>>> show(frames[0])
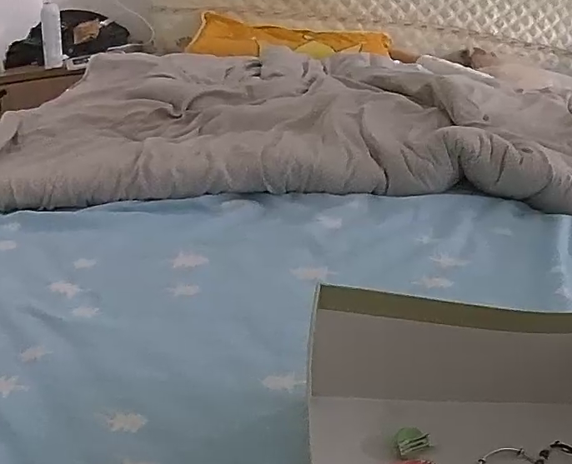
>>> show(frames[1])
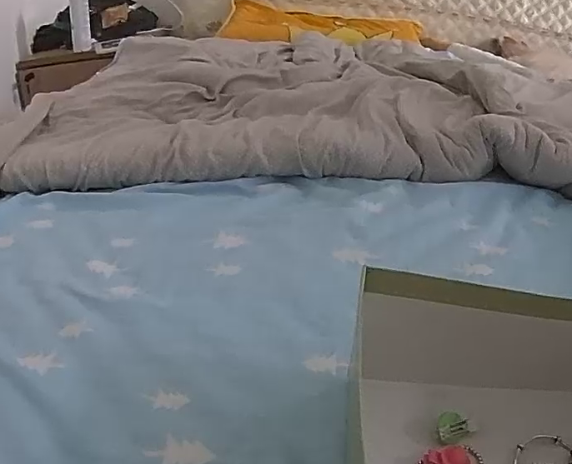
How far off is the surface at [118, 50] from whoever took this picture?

111.0 centimeters

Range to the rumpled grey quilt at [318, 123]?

69.4 centimeters

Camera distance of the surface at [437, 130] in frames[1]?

69.5 centimeters

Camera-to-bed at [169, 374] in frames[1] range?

38.2 centimeters

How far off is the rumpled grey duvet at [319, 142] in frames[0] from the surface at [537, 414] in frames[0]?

47.3 centimeters

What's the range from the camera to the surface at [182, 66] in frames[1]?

94.5 centimeters

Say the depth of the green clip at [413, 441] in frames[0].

33.2 centimeters

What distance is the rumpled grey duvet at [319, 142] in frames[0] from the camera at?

71.6 centimeters

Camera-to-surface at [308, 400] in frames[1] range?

36.4 centimeters

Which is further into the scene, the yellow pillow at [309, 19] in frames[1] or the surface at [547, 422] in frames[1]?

the yellow pillow at [309, 19] in frames[1]

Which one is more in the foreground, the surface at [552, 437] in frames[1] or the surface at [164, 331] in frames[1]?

the surface at [552, 437] in frames[1]

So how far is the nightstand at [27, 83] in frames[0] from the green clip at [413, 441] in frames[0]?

148.0 centimeters

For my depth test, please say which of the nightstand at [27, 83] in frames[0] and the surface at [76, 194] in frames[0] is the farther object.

the nightstand at [27, 83] in frames[0]

